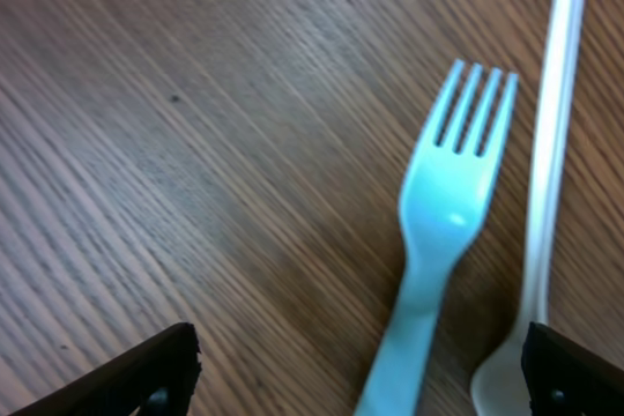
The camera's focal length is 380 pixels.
Q1. To be horizontally centred in the wrist-camera photo, does the white spoon @ (565,19) need to move right or left?
a. left
b. right
A1. a. left

Q2. The blue fork @ (452,173) is the destination. Which way should the white spoon @ (565,19) be pushed: left or right?
a. left
b. right
A2. a. left

Q3. Down or up in the picture: which way must the blue fork @ (452,173) go to end up at the white spoon @ (565,19)?
a. up
b. down
A3. a. up

